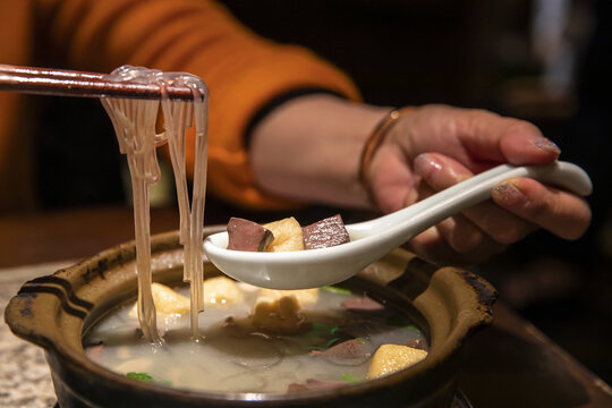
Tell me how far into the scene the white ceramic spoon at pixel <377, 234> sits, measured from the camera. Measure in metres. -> 0.377
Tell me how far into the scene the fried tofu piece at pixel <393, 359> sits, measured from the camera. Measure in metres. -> 0.330
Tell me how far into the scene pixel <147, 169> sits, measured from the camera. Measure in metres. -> 0.356
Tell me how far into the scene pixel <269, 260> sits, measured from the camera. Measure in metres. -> 0.343
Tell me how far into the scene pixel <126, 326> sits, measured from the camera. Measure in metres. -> 0.374
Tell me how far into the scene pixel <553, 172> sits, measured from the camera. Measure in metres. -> 0.408
